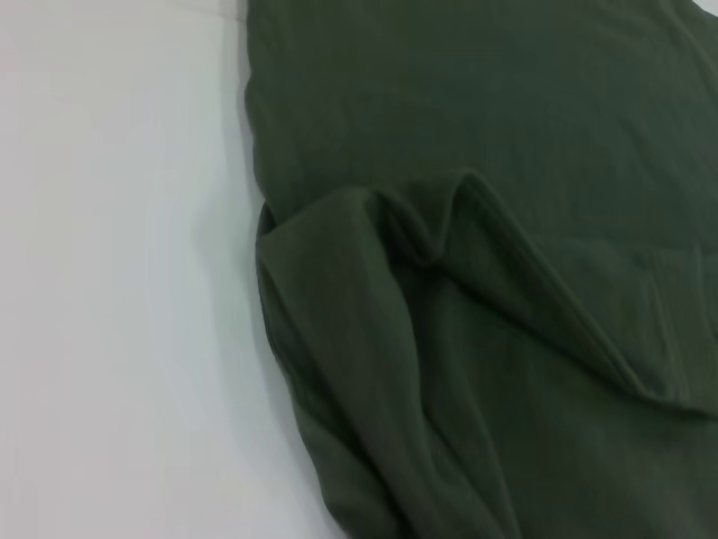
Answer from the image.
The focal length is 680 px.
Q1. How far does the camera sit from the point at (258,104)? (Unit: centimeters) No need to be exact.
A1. 30 cm

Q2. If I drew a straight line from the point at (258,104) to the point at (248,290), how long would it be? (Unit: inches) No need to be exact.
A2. 4 in

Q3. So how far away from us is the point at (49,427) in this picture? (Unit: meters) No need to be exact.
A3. 0.20 m

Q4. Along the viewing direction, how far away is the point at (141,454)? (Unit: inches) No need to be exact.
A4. 8 in

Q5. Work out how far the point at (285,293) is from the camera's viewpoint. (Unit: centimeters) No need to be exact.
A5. 24 cm

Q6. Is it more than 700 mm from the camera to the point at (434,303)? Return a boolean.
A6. False

